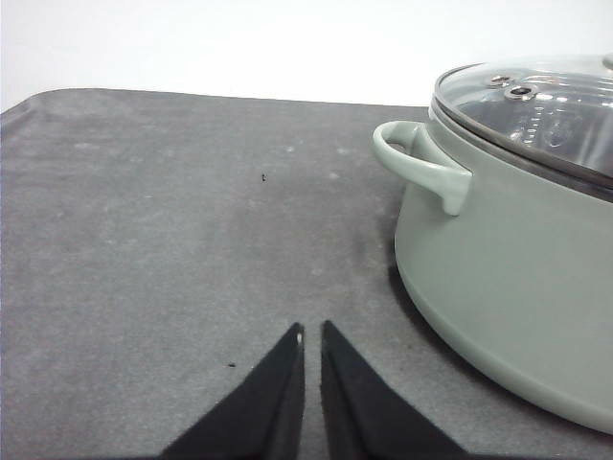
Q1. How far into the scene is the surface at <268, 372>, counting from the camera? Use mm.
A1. 98 millimeters

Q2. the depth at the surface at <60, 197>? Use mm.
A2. 400 millimeters

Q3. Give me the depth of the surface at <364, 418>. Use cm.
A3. 8.0 centimeters

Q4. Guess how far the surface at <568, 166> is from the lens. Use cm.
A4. 18.0 centimeters

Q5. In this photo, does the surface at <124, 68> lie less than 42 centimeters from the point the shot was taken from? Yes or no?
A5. no

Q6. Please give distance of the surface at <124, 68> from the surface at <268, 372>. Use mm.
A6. 694 millimeters

